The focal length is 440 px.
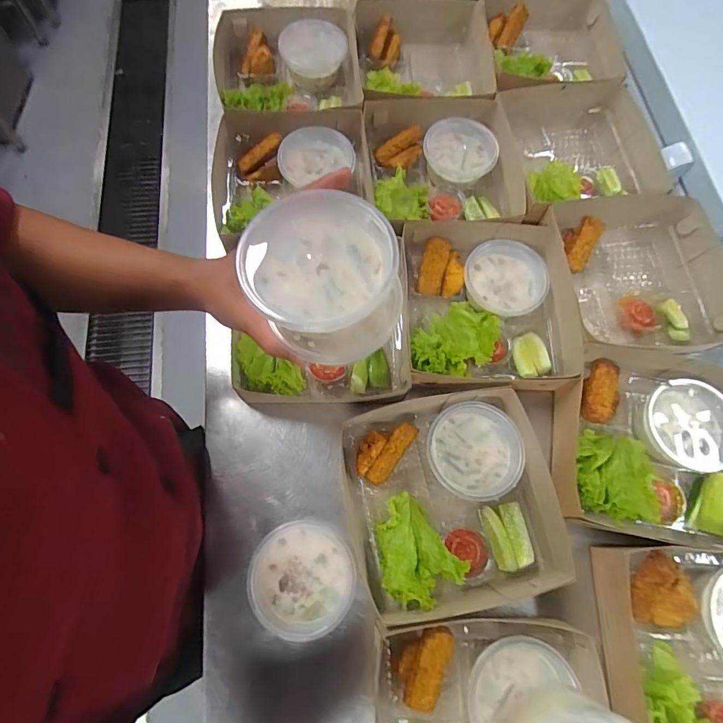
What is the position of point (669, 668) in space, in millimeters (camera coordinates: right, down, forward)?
(308, 307, 448)

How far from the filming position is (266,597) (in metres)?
0.444

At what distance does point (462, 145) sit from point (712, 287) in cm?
38.7

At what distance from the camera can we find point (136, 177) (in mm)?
1790

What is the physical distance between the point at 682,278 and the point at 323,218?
1.872 ft

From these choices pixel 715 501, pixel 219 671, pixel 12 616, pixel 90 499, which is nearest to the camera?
pixel 12 616

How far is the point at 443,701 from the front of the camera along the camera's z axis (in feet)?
1.459

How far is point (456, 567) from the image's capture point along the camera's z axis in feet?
1.496

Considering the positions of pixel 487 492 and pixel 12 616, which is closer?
pixel 12 616

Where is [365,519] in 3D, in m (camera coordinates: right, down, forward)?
(0.004, 0.177, 0.493)

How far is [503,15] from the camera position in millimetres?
742

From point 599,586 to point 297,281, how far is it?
456mm

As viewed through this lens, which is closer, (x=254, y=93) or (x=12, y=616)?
(x=12, y=616)

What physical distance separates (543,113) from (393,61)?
0.842 feet

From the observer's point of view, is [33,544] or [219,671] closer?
[33,544]

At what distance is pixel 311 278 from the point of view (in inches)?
11.98

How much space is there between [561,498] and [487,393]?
0.140 metres

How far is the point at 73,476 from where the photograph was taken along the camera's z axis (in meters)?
0.253

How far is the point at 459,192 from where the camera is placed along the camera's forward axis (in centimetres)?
62.1

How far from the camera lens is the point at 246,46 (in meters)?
0.717

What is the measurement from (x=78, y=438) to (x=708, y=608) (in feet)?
1.978

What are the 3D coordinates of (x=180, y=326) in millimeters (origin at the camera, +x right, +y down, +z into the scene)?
(-625, -121, 1505)

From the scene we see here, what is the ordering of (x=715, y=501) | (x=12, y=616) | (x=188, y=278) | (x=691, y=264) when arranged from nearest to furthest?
1. (x=12, y=616)
2. (x=188, y=278)
3. (x=715, y=501)
4. (x=691, y=264)
